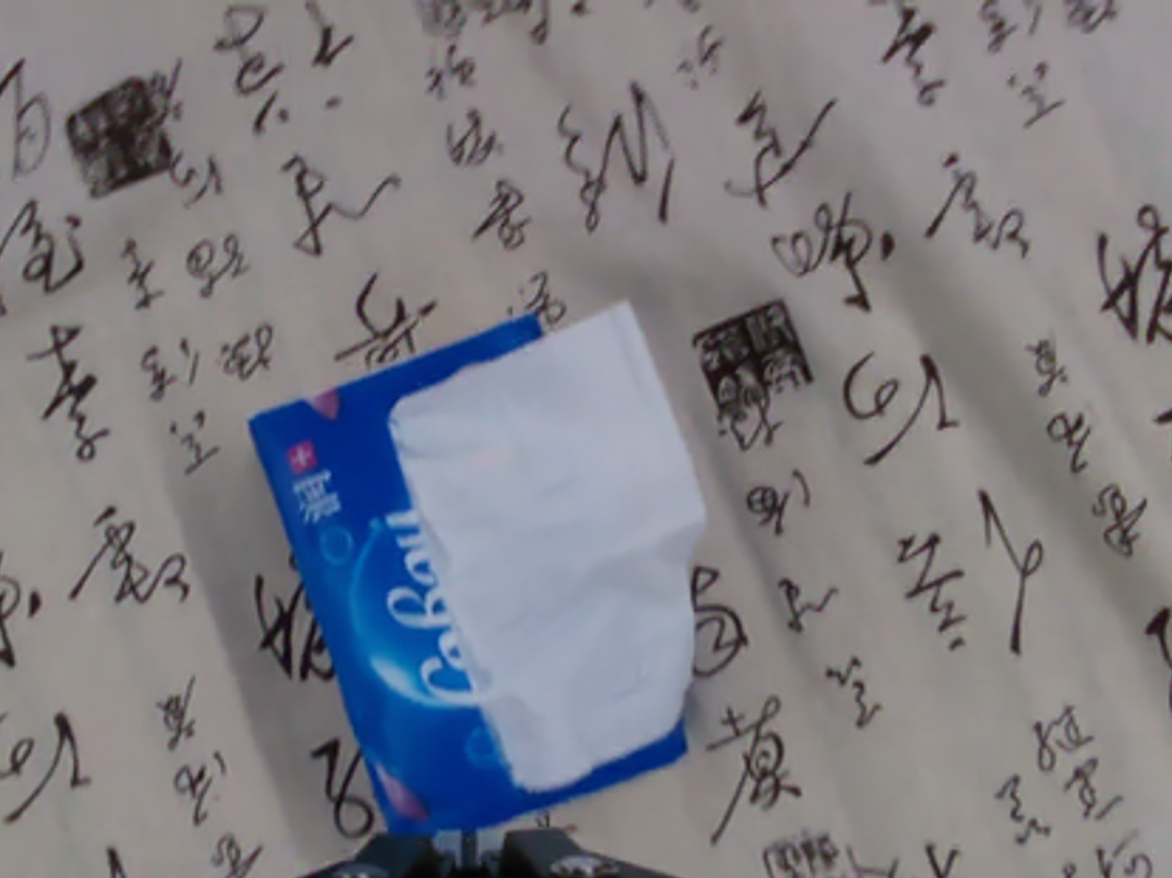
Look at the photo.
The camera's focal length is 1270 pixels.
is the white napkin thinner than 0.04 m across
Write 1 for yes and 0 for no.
0
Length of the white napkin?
0.12 m.
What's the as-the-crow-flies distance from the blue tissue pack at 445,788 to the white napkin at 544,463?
0.10 m.
